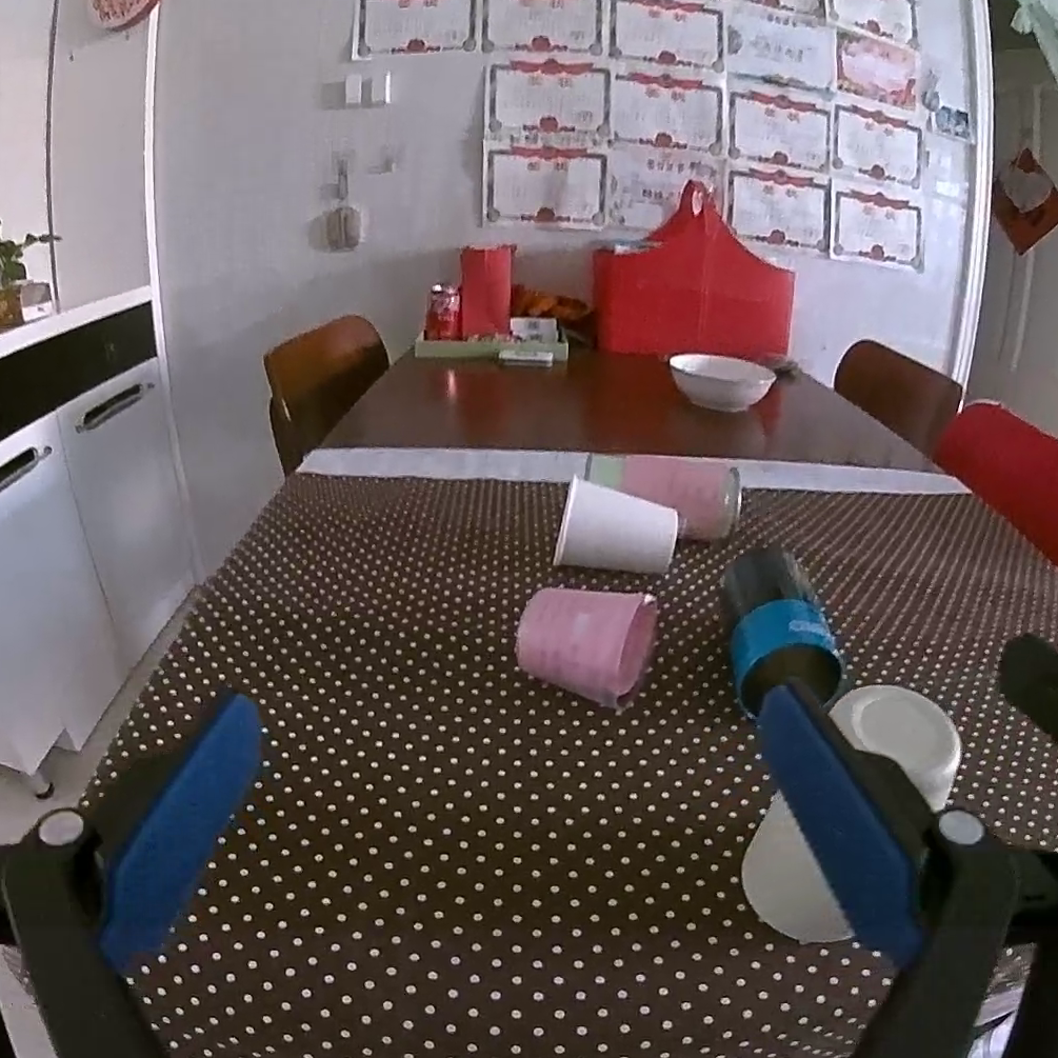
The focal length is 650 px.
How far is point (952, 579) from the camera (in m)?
0.50
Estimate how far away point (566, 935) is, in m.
0.24
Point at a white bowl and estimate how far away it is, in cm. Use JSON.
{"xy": [720, 384], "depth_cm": 92.0}
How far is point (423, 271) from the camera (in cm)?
143.2
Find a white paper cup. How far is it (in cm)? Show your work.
Position in the image: (615, 532)
Edges: (562, 520), (675, 546)
Size in pixels = √((675 − 562)² + (546 − 520)²) = 116 px
Real size ≈ 9.2 cm
Distance from the camera = focal length × real size / size in pixels = 650 × 9.2 / 116 = 51.6 cm
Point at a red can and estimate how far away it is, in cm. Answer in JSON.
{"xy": [445, 299], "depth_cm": 127.9}
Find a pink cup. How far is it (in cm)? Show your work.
Position in the image: (580, 641)
Edges: (573, 691), (595, 592)
Size in pixels = √((595 − 573)² + (691 − 592)²) = 101 px
Real size ≈ 6.0 cm
Distance from the camera = focal length × real size / size in pixels = 650 × 6.0 / 101 = 38.6 cm
